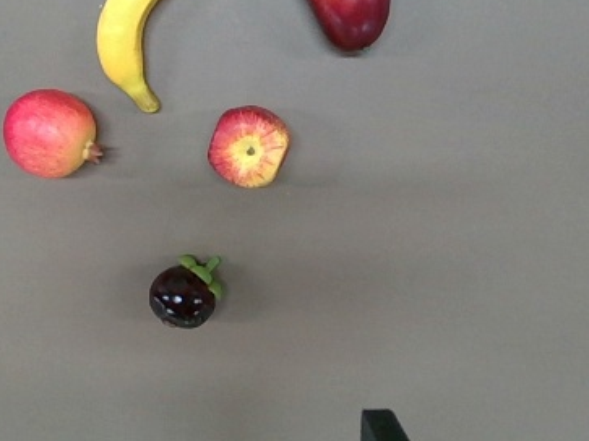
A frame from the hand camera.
The mangosteen seen at (182, 295) — depth? Report lengths in inches.
Answer: The estimated depth of the mangosteen seen at (182, 295) from the camera is 22.0 inches.
Quick one: depth of pixel (361, 12)? Report lengths in inches.
Answer: The z-distance from the camera to pixel (361, 12) is 19.4 inches.
Quick one: depth of pixel (124, 67)? Report lengths in inches.
Answer: The estimated depth of pixel (124, 67) from the camera is 20.3 inches.
I want to know how far the apple seen at (249, 146) is from the camera. Report lengths in inches.
Answer: Looking through the camera, the apple seen at (249, 146) is about 20.1 inches away.
If you measured from the camera, how much farther would pixel (386, 363) be than pixel (164, 26)? Report lengths in inches.
Answer: The distance from the camera to pixel (386, 363) exceeds that to pixel (164, 26) by 4.0 inches.
Give me the depth of pixel (224, 81). Report lengths in inches.
Answer: Pixel (224, 81) appears at a camera distance of 21.8 inches.
Tell me the distance between the apple seen at (249, 146) and the mangosteen seen at (182, 295). Report lengths in inches.
Answer: Measured in 3D, the distance from the apple seen at (249, 146) to the mangosteen seen at (182, 295) is 5.9 inches.
If I drew a straight line from pixel (224, 81) to pixel (361, 12), how long would it be? Report lengths in inches.
Answer: The direct distance between pixel (224, 81) and pixel (361, 12) works out to 5.3 inches.
